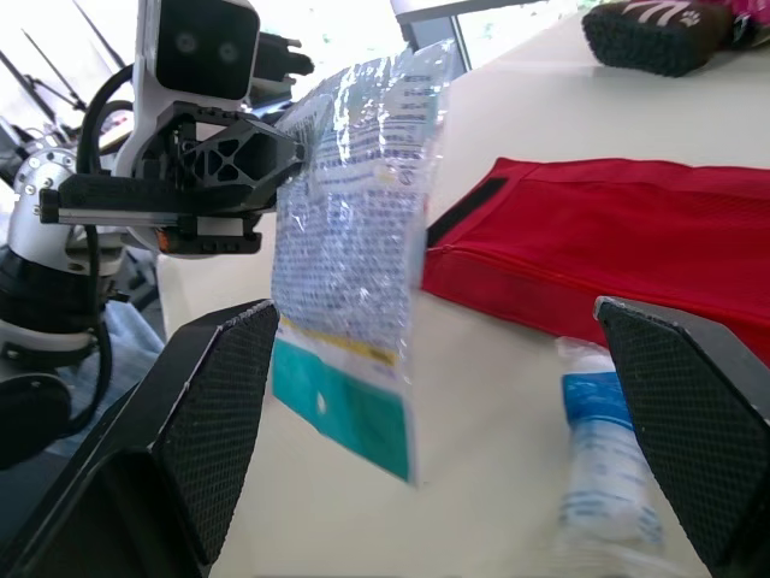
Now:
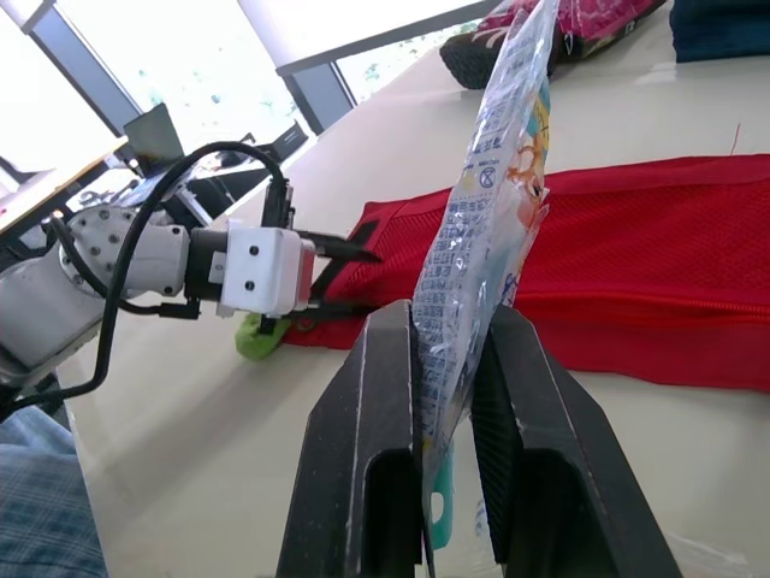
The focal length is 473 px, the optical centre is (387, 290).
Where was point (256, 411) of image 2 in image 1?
hidden
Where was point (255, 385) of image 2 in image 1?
hidden
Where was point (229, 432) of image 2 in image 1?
hidden
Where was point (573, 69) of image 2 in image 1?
[736, 58]
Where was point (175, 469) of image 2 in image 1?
hidden
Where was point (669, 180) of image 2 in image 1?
out of view
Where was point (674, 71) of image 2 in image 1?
out of view
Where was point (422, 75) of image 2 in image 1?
[554, 43]
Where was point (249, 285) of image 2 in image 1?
moved
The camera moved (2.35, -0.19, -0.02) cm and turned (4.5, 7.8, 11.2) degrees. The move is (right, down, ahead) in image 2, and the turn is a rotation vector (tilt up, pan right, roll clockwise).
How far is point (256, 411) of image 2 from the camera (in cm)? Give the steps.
Same point in image 1: hidden, so can't triangulate
Depth ≈ 34.4 cm
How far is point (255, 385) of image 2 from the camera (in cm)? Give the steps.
Same point in image 1: hidden, so can't triangulate
Depth ≈ 36.6 cm
